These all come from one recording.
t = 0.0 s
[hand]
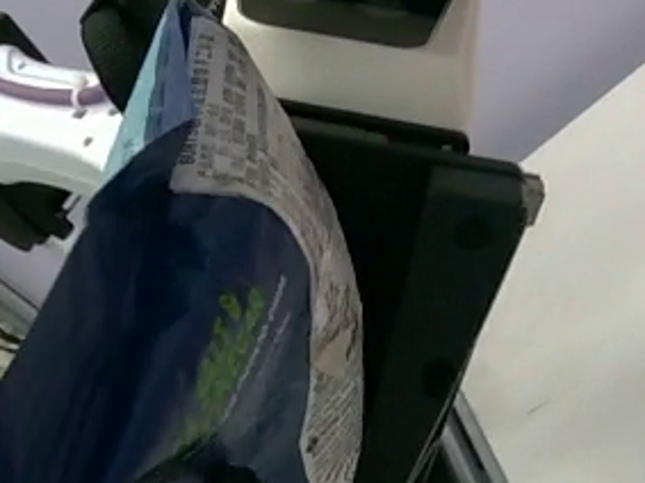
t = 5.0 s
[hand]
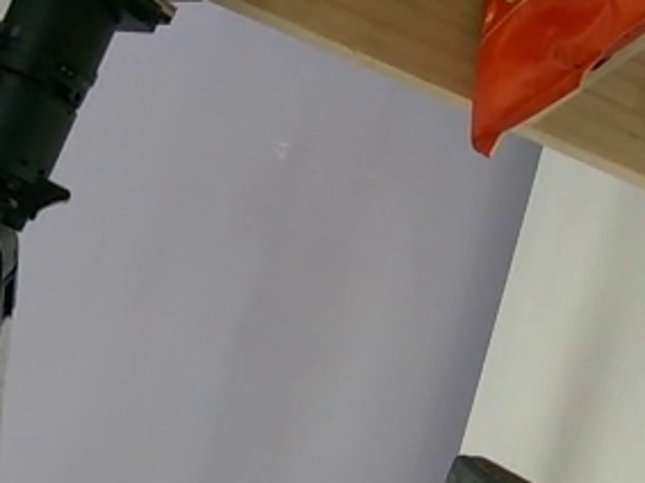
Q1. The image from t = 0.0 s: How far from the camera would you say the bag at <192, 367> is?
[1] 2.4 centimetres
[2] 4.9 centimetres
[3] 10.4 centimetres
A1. 3

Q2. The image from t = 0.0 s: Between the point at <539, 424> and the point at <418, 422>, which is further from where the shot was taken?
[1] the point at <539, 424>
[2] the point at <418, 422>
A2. 1

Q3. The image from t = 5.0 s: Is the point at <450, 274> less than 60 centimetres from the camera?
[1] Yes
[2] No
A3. 2

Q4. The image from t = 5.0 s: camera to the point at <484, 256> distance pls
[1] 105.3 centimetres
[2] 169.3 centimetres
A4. 1

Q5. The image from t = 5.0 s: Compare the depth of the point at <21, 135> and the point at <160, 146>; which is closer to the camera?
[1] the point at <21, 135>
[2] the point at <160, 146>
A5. 1

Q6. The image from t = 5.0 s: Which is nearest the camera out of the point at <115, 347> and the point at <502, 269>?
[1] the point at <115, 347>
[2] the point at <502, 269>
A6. 1

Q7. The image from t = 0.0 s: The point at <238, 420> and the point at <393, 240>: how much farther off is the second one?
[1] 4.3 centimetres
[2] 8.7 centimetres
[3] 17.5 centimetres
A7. 2

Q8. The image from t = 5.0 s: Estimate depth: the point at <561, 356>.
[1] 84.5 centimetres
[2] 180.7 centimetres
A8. 1

